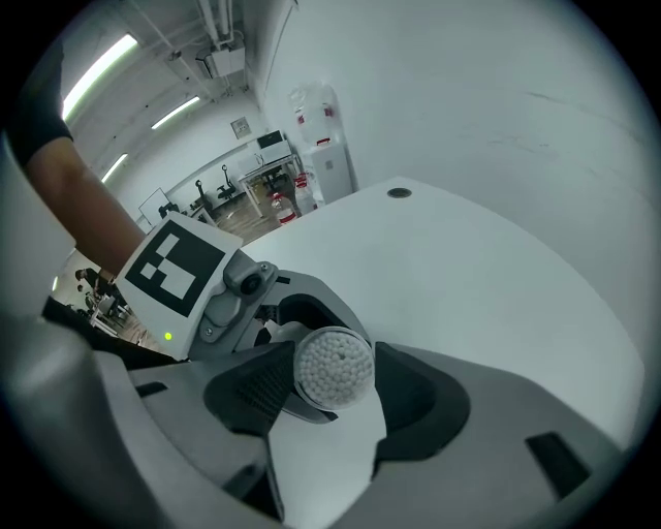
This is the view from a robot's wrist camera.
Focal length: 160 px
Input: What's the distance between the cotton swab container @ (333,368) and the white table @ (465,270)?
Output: about 24.3 centimeters
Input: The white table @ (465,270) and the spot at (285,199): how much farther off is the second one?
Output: about 150.2 centimeters
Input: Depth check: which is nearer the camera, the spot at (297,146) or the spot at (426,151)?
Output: the spot at (426,151)
